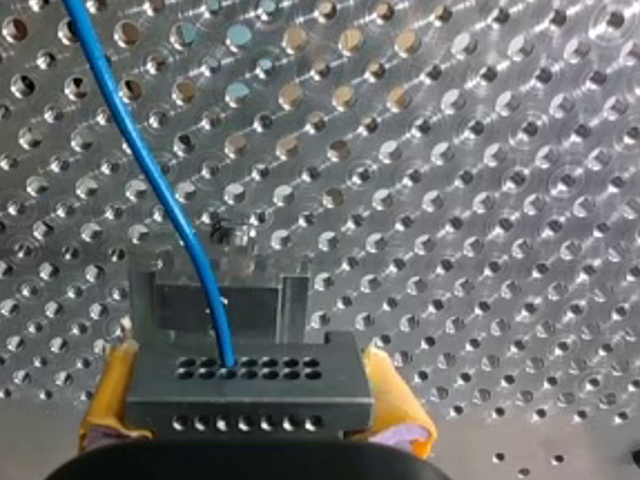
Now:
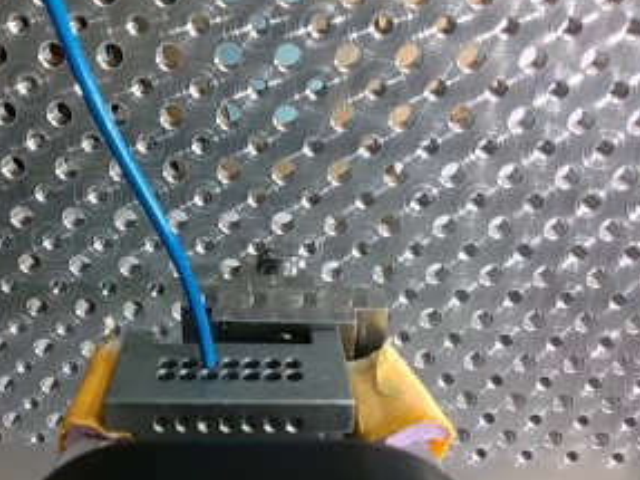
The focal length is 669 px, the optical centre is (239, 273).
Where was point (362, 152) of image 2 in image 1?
[308, 129]
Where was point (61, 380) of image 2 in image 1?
[26, 339]
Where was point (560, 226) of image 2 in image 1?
[489, 201]
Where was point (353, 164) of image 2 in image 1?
[300, 139]
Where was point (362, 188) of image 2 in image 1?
[308, 163]
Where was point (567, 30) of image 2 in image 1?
[495, 19]
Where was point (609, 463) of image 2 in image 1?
[533, 418]
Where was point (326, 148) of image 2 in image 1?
[275, 124]
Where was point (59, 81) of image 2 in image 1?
[22, 55]
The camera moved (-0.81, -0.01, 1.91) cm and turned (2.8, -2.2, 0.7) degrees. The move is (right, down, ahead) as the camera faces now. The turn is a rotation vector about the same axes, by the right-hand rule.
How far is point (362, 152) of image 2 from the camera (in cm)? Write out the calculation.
In image 1: (308, 129)
Lens distortion: small
With the camera's turn undone = (308, 129) rotated by (-2.8, 2.2, -0.7) degrees = (332, 161)
Parallax in x = 332 − 362 = -30 px
Pixels from centre = 332 − 239 = 93 px
Depth = (focal length × move right − pixels from centre × move ahead) / parallax = (669 × (-0.81) − 93 × 1.91) / (-30) = (-541.89 − 177.63) / (-30) = -719.52 / (-30) = 24.0 cm
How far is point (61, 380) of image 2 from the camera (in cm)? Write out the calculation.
In image 1: (26, 339)
Lens distortion: small
With the camera's turn undone = (26, 339) rotated by (-2.8, 2.2, -0.7) degrees = (54, 374)
Parallax in x = 54 − 61 = -7 px, too small to triangulate
Estimated depth ≈ 29.6 cm
